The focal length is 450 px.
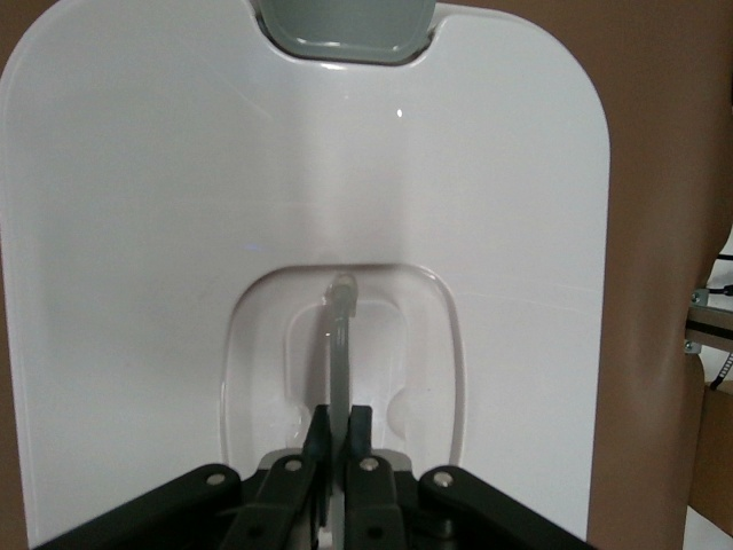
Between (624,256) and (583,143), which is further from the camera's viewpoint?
(624,256)

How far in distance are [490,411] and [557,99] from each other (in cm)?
13.1

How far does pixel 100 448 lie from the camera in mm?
164

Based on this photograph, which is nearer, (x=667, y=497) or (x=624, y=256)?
(x=624, y=256)

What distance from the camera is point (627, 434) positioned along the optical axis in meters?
0.54

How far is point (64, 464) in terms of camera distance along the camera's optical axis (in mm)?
162

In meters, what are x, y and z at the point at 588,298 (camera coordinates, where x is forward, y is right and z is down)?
(0.189, 0.093, 0.008)

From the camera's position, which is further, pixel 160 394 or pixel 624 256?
pixel 624 256

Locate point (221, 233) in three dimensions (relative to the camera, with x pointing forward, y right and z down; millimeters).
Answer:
(162, -54, -17)

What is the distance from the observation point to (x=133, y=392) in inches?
6.48

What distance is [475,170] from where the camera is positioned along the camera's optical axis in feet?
0.58

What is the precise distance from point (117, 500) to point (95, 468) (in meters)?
0.02

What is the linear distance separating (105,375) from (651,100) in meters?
0.57

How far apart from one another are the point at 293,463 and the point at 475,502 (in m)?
0.05

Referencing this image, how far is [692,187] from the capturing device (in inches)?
20.12

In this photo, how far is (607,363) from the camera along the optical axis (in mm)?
517

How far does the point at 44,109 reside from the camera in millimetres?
146

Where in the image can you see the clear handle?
(343, 332)
